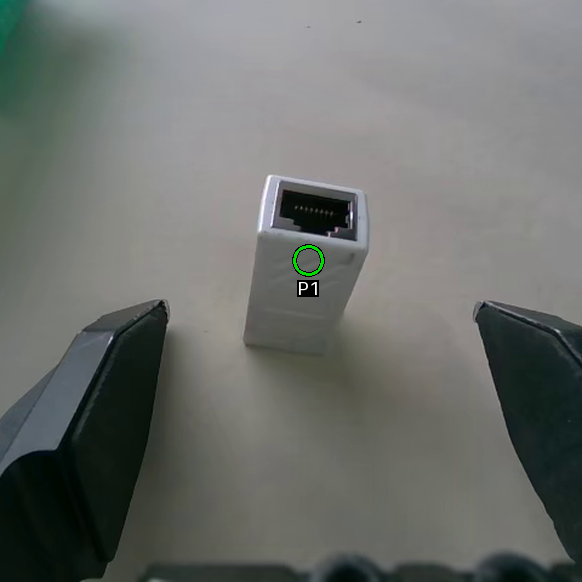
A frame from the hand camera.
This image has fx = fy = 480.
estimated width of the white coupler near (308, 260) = 1.9 cm
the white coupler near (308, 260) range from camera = 8.7 cm
